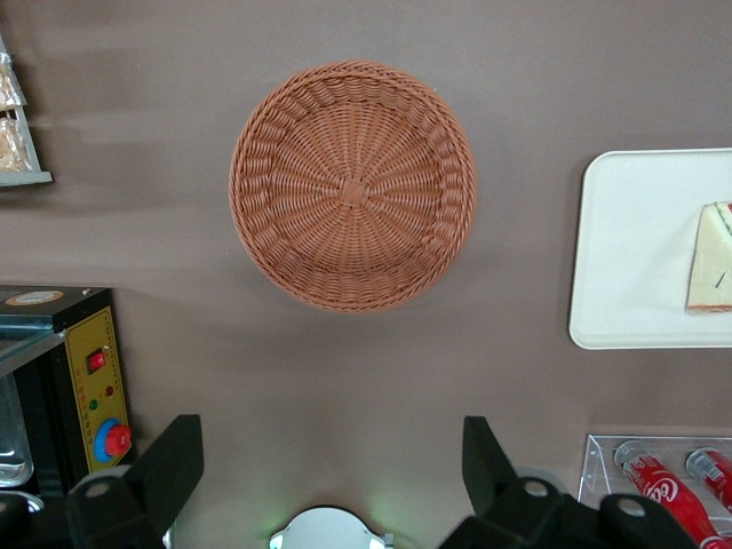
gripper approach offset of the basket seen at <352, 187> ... 420 millimetres
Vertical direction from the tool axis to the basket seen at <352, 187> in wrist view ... Up
